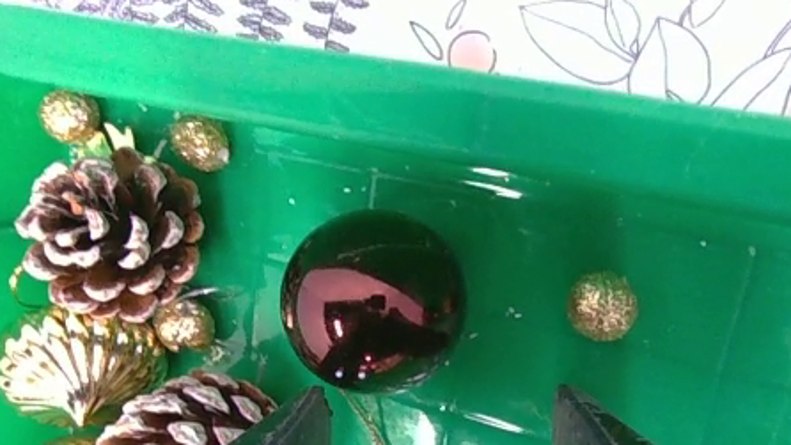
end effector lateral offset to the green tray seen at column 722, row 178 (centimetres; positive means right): 3
